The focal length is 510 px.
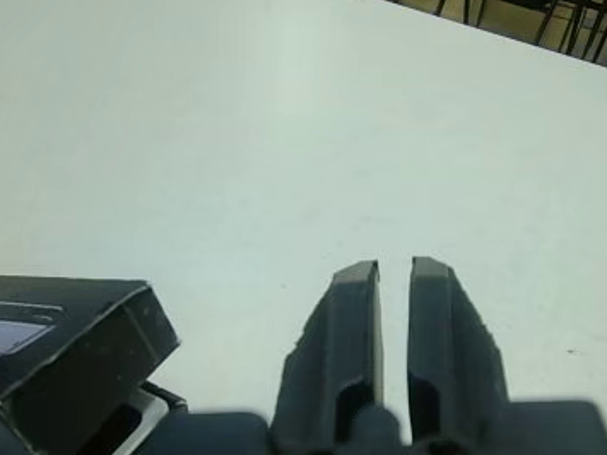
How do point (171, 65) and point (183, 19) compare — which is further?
point (183, 19)

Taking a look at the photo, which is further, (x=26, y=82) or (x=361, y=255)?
(x=26, y=82)

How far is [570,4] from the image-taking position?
6.649 feet

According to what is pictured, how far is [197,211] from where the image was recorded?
0.29 metres

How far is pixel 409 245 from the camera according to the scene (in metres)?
0.27

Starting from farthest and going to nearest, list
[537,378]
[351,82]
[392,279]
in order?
[351,82] → [392,279] → [537,378]

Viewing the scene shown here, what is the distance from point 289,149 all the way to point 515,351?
194 millimetres

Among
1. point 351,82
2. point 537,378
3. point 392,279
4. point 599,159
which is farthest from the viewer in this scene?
point 351,82

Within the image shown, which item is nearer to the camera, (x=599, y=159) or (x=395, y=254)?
(x=395, y=254)

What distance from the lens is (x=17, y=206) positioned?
0.29 metres

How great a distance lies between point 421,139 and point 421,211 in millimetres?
84

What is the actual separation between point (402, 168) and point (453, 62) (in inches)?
7.65

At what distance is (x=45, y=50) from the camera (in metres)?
0.44

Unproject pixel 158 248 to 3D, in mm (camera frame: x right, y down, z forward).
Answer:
(-70, 11, 265)

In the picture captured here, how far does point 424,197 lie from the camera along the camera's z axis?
306 mm

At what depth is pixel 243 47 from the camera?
463 millimetres

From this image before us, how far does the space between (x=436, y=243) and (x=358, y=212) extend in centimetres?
4.9

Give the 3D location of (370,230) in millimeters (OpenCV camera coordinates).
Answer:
(36, 1, 280)

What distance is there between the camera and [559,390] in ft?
0.65

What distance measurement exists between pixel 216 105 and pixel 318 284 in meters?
0.19

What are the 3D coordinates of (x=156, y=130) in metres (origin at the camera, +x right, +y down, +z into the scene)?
(-0.090, -0.059, 0.351)

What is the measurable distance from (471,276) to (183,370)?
14.4 cm

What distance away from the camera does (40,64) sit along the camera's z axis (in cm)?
41.7
